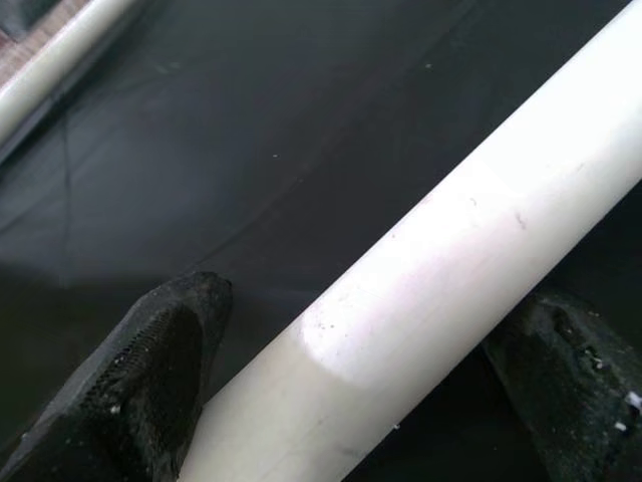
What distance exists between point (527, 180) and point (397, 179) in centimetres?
4.8

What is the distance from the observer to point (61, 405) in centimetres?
5.6

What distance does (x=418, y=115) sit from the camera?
0.126m

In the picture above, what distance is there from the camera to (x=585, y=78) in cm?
8.6

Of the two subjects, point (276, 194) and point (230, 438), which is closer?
point (230, 438)

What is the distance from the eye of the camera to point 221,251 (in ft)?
0.459

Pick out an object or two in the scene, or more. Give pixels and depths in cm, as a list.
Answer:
- white tube [421, 261]: 7.9 cm

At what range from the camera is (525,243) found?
7.5 centimetres

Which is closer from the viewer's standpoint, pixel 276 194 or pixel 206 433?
pixel 206 433

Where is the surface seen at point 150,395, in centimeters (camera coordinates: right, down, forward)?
(-2.7, 2.5, 6.3)

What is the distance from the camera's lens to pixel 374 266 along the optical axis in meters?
0.084

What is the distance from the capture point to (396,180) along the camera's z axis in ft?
0.403

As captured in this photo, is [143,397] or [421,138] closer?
[143,397]

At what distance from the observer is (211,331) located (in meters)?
0.088

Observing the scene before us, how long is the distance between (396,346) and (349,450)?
0.022 metres

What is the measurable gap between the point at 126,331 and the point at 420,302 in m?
0.052

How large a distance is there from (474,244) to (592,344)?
0.080 ft

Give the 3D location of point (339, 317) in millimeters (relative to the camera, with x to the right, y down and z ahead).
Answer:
(3, 16, 80)
